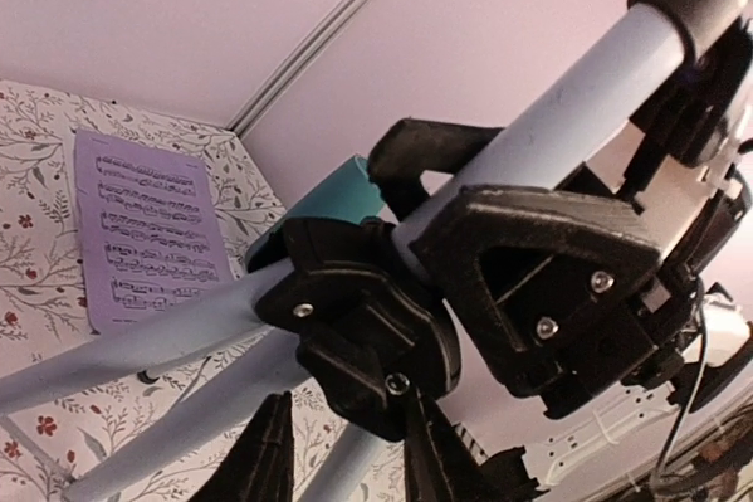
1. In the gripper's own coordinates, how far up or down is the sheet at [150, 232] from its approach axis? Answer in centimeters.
down 15.6
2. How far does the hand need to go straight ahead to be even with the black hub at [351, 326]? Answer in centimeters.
0.8
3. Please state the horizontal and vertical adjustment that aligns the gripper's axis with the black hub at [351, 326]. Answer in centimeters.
right 0.1; up 2.1
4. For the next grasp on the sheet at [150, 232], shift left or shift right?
left
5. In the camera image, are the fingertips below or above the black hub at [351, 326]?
below
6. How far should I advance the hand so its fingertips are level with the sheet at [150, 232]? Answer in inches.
13.5
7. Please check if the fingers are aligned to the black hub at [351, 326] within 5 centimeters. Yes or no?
yes
